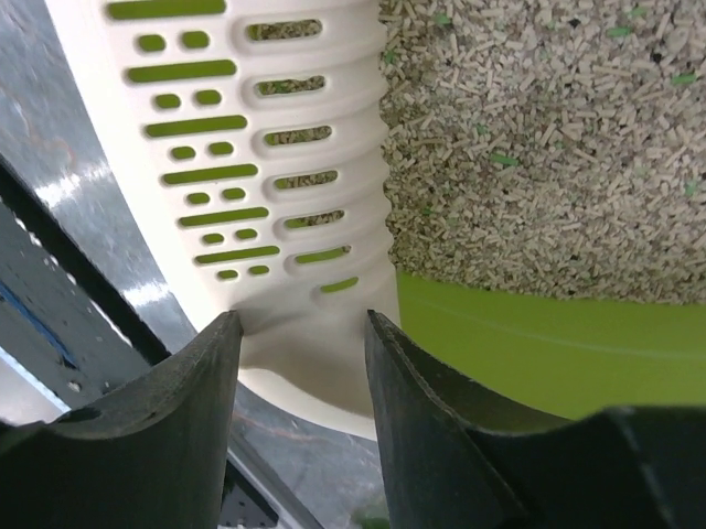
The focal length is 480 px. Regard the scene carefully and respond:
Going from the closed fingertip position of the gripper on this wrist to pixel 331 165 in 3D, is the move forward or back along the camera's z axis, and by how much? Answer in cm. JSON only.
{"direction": "back", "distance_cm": 2.2}

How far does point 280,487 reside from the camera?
16.54 inches

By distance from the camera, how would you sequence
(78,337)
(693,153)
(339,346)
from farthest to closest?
(78,337) → (693,153) → (339,346)

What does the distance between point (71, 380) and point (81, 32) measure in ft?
1.088

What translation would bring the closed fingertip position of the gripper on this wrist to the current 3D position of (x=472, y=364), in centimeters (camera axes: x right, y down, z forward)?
(6.9, 2.7, 7.0)

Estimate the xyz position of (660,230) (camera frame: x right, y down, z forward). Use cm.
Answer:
(13.1, -1.4, 21.5)

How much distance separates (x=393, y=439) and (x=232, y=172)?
0.075 meters

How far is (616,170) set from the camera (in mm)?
200

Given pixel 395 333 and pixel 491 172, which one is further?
pixel 491 172

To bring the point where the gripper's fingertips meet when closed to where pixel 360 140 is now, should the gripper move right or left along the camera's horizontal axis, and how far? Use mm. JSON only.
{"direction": "right", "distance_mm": 18}

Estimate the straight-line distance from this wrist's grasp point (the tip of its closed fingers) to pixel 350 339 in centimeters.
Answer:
1.8

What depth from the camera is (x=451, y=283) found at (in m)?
0.247

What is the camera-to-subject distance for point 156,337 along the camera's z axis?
0.315 metres

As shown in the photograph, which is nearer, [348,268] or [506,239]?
[348,268]

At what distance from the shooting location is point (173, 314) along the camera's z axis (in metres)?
0.292

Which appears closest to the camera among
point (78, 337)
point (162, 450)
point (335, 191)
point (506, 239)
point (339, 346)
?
point (162, 450)

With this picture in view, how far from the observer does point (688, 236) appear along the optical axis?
21.5 centimetres

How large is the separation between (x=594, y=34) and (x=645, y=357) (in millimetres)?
140

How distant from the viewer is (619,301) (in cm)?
24.1

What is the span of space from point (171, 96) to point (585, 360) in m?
0.203

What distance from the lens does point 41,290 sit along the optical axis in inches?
11.52

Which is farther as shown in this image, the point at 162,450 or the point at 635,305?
the point at 635,305

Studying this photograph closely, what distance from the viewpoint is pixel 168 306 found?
28.9 cm

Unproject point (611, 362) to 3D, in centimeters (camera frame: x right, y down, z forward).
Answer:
(11.4, 4.3, 22.2)

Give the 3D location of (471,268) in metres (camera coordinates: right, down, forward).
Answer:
(0.057, 0.002, 0.239)

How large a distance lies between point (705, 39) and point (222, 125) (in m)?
0.162

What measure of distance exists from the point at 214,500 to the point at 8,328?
1.007ft
